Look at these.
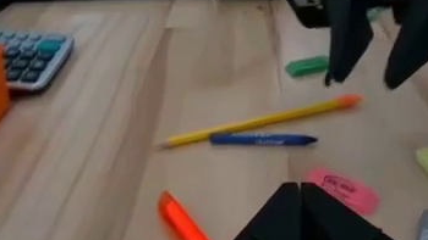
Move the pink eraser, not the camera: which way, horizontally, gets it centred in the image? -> left
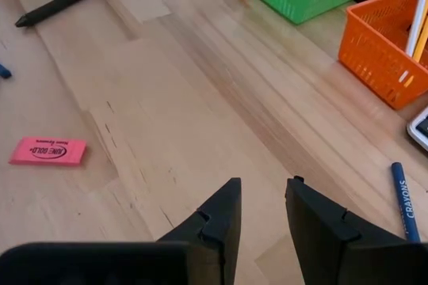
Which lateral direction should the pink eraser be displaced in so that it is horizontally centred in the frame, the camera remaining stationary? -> right
